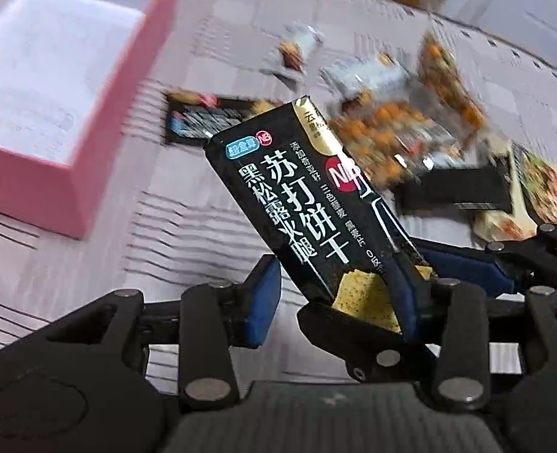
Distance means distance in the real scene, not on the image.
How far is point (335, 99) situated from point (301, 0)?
18.8cm

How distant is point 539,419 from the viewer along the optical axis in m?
0.049

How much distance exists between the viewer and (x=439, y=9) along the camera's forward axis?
53.27 inches

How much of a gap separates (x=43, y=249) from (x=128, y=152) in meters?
0.114

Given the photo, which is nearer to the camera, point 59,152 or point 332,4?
point 59,152

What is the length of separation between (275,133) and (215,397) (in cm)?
12.0

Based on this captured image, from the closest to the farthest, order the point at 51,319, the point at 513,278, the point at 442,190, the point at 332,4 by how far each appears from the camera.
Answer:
1. the point at 513,278
2. the point at 51,319
3. the point at 442,190
4. the point at 332,4

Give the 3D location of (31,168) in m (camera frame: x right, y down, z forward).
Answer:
(-0.151, -0.029, 0.229)

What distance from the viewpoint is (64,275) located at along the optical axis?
0.299 m

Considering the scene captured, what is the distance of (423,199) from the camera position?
0.402 m

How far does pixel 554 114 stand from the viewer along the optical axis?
585 millimetres

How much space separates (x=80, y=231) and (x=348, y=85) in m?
0.297

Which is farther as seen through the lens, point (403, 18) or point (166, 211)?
point (403, 18)

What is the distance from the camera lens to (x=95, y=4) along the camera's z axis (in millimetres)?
419

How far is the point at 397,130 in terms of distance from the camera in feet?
1.343

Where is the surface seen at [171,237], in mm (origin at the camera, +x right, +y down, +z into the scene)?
(-85, 10, 338)

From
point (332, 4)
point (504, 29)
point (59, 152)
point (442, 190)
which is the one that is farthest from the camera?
point (504, 29)

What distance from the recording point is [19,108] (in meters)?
0.341

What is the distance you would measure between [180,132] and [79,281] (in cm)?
15.8

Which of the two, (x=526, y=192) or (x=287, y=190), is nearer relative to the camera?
(x=287, y=190)

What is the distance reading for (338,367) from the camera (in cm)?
32.9

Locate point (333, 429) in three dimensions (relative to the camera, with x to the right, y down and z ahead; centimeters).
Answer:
(0.7, 2.9, 5.7)

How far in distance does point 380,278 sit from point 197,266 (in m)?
0.204
